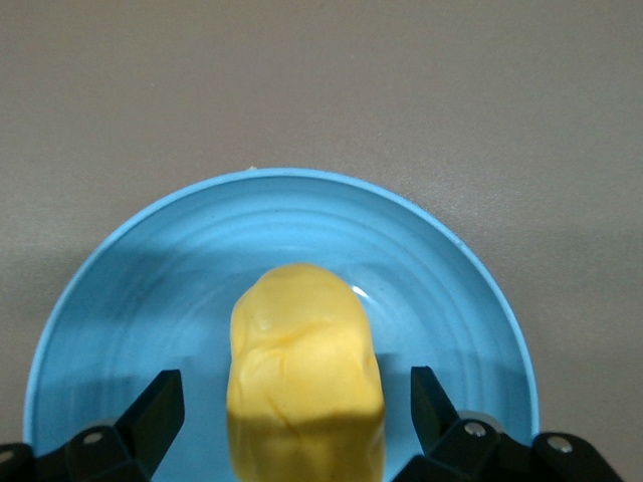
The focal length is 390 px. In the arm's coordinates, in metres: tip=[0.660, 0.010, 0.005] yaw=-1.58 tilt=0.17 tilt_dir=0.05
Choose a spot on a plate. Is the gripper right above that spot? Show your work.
Plate: pixel (151, 271)
Going straight down, the gripper lands at: (298, 384)
Error right in the picture ≈ -0.059 m
Error up in the picture ≈ 0.048 m
Picture right, in the arm's axes = (cos(yaw), sin(yaw)) = (cos(-1.58), sin(-1.58)) = (-0.009, -1.000)
Picture up, in the arm's axes = (-sin(yaw), cos(yaw)) = (1.000, -0.009)
Move = error right · picture right + error up · picture up = -0.059 · (-0.009, -1.000) + 0.048 · (1.000, -0.009) = (0.049, 0.059) m
New position = tip + move = (0.660, 0.010) + (0.049, 0.059) = (0.709, 0.069) m
Distance to move = √(0.049² + 0.059²) = 0.077 m
Lined up (within 0.02 m)? 0.077 ≥ 0.02, so no
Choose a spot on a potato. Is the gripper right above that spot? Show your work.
Potato: pixel (304, 370)
Going straight down, the gripper lands at: (298, 384)
Error right in the picture ≈ 0.005 m
Error up in the picture ≈ 0.019 m
Picture right, in the arm's axes = (cos(yaw), sin(yaw)) = (cos(-1.58), sin(-1.58)) = (-0.009, -1.000)
Picture up, in the arm's axes = (-sin(yaw), cos(yaw)) = (1.000, -0.009)
Move = error right · picture right + error up · picture up = 0.005 · (-0.009, -1.000) + 0.019 · (1.000, -0.009) = (0.019, -0.005) m
New position = tip + move = (0.660, 0.010) + (0.019, -0.005) = (0.679, 0.005) m
Distance to move = √(0.019² + (-0.005)²) = 0.01965 m
Lined up (within 0.02 m)? 0.01965 < 0.02, so yes
